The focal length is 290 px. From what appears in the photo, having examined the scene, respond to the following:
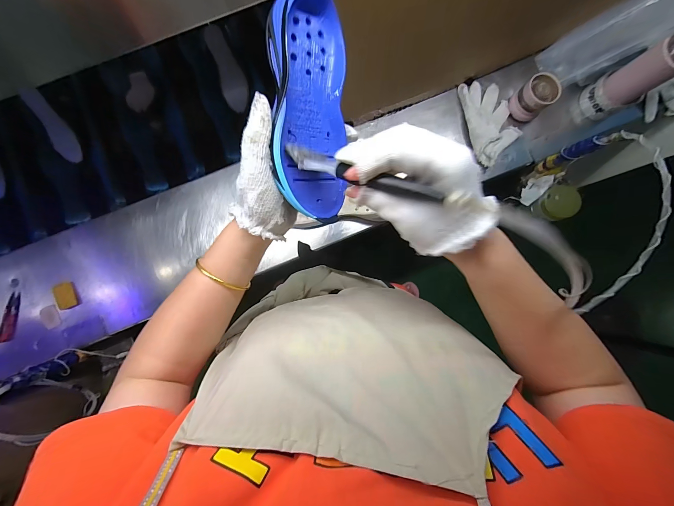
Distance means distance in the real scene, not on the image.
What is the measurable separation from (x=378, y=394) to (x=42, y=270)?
78.2 cm

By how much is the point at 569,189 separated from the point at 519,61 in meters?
0.316

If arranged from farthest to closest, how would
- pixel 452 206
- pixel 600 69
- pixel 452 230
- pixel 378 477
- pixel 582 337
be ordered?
pixel 600 69
pixel 582 337
pixel 452 230
pixel 452 206
pixel 378 477

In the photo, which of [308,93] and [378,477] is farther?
[308,93]

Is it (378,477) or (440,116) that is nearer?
(378,477)

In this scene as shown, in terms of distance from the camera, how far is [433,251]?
239mm

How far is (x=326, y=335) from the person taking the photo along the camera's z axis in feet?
0.848

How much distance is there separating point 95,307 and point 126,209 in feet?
0.704

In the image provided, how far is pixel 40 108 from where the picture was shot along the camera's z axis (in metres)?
0.644

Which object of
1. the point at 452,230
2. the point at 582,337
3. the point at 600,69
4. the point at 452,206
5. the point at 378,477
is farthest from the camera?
the point at 600,69

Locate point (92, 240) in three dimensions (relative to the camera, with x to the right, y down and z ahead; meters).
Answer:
(-0.523, -0.028, 0.630)

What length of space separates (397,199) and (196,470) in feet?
0.731

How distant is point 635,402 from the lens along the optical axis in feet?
0.850

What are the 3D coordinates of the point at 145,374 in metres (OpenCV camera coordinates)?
(-0.181, 0.115, 0.278)

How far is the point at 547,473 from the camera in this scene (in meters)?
0.162

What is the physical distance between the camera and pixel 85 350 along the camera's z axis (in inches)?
23.95

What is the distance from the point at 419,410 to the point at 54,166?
90.9 cm

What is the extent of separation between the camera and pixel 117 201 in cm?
67.4

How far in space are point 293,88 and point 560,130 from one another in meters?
0.671

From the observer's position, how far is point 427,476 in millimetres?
166

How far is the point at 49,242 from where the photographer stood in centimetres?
63.0

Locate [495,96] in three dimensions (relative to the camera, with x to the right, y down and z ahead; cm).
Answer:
(34.6, -34.0, 64.1)
